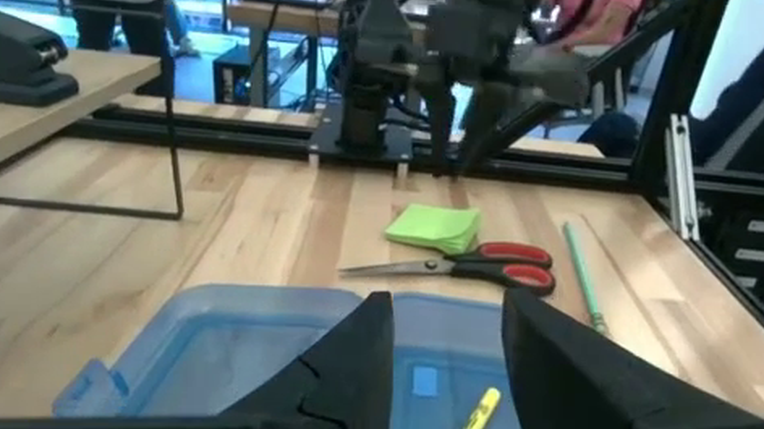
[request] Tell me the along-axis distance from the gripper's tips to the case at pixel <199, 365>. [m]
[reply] 0.18 meters
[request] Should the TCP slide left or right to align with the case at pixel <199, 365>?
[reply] Left
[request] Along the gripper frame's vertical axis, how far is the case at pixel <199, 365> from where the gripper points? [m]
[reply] 0.14 meters down
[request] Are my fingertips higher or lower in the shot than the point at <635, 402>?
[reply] Higher
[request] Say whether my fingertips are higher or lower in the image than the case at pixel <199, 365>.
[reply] Higher
